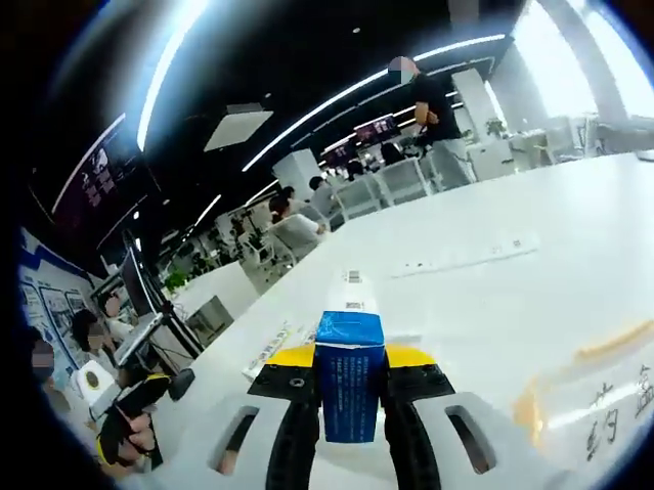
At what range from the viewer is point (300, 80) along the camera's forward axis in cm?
257.4

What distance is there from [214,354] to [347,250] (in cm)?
51.6

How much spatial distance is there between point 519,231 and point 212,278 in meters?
2.148

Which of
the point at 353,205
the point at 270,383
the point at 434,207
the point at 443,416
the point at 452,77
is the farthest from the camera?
the point at 452,77

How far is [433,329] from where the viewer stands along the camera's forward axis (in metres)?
0.240

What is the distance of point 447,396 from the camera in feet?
0.181

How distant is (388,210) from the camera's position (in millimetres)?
951

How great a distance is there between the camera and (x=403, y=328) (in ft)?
0.890

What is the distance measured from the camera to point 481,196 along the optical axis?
55.4 cm

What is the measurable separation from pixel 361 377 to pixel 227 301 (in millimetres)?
2024

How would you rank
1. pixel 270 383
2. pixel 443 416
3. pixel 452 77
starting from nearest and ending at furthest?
pixel 443 416
pixel 270 383
pixel 452 77

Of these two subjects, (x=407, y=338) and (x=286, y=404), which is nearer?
(x=286, y=404)

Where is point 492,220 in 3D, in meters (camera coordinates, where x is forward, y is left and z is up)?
(0.395, -0.383, 0.060)

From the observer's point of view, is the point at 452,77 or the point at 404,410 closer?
the point at 404,410

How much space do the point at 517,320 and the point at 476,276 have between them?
0.120 meters

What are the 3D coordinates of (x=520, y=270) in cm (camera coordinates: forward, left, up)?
(22.5, -28.5, -3.7)

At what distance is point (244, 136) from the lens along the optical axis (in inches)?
124.66

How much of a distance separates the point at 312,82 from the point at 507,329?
3.746 meters

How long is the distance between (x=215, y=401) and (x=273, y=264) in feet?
11.443

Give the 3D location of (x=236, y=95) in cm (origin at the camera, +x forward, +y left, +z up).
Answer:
(224.6, 128.3, 201.4)

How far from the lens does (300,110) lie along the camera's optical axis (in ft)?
11.406

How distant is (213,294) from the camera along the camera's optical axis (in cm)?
175.7

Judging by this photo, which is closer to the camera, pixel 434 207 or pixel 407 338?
pixel 407 338
